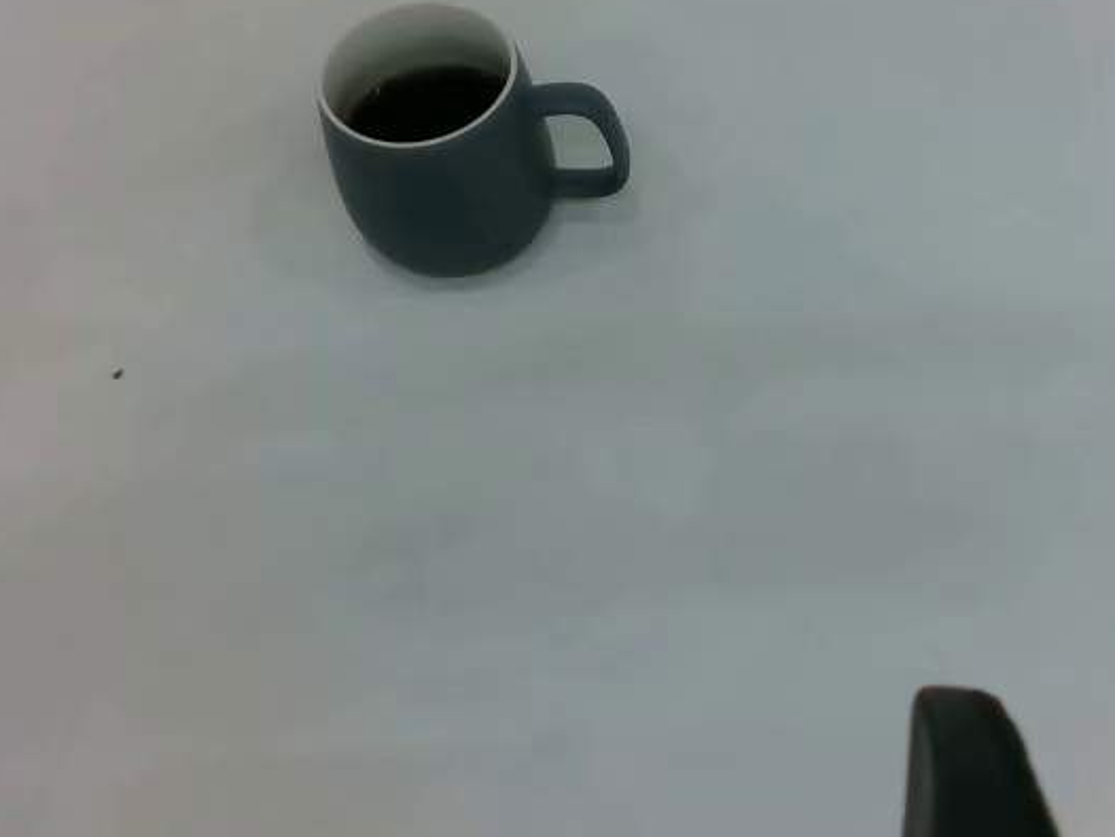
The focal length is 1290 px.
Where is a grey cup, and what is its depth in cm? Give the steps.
Location: (458, 202)
Edge pixels: (384, 12), (532, 239)
Span in pixels = sqrt((532 - 384)^2 + (239 - 12)^2) = 271 px
True span: about 11.6 cm
Distance from the camera = focal length * true span / span in pixels = 1290 * 11.6 / 271 = 55.2 cm
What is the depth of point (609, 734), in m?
0.473
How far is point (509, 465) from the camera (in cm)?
53.0
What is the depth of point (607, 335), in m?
0.560
